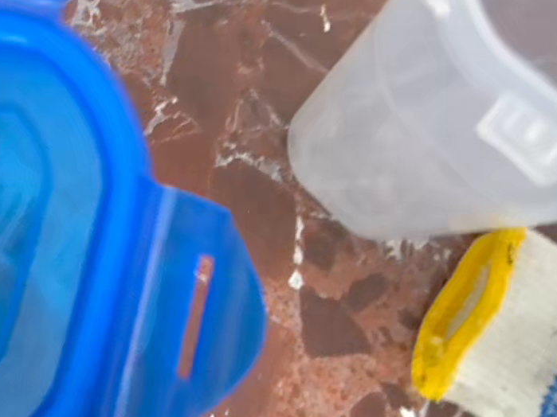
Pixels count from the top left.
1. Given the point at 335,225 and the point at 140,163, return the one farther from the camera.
point at 335,225
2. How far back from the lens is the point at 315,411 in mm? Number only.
238
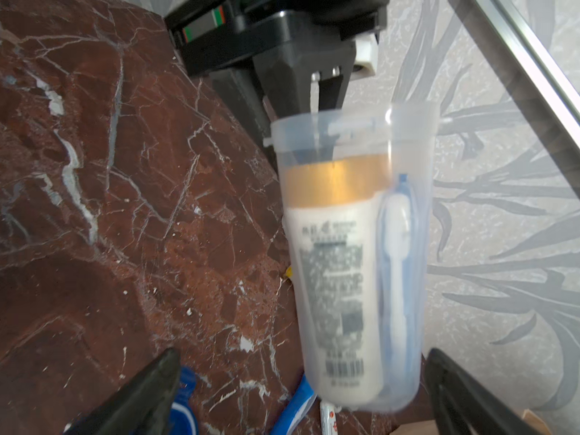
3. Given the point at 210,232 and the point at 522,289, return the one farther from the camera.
point at 522,289
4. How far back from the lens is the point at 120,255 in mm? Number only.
262
